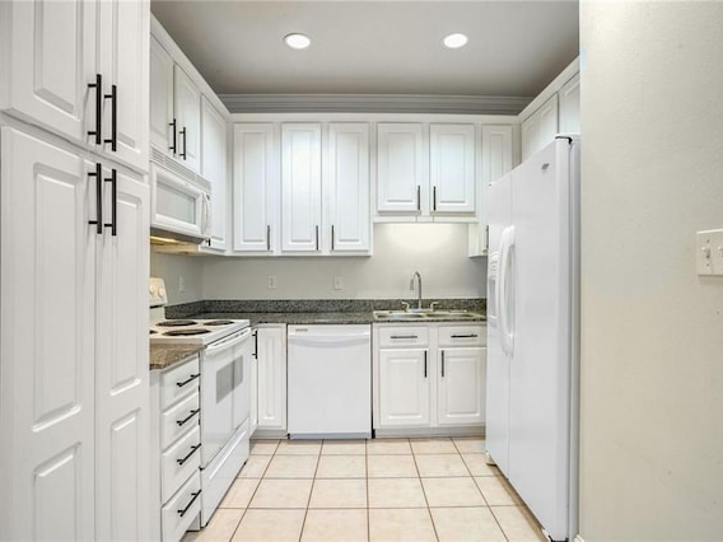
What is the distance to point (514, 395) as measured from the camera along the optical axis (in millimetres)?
2071

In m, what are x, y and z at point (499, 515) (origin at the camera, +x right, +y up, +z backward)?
(0.70, -1.24, -2.01)

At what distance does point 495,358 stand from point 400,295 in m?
1.29

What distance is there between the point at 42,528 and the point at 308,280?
265 centimetres

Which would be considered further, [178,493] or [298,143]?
[298,143]

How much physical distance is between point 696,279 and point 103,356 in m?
1.62

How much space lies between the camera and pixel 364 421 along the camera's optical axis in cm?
291

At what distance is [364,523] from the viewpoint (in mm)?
1955

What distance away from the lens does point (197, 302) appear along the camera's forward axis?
3361 millimetres

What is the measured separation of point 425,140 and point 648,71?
6.71 feet

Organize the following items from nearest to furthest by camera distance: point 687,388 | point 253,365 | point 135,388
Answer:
point 687,388, point 135,388, point 253,365

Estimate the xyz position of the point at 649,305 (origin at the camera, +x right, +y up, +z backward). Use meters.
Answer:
(0.87, -0.11, -1.20)

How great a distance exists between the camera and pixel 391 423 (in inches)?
116

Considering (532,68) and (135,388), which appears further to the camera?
(532,68)

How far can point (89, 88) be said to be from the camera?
1.08 metres

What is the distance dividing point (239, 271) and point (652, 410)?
3051 mm

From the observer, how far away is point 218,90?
3338 millimetres

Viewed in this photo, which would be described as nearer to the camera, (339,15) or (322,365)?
(339,15)

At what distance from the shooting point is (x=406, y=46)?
264cm

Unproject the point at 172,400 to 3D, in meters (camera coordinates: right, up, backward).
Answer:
(-0.77, -0.52, -1.64)

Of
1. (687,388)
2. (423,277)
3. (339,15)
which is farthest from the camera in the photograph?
(423,277)

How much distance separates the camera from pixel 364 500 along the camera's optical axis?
7.06 ft

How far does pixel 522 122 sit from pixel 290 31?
1.87 m
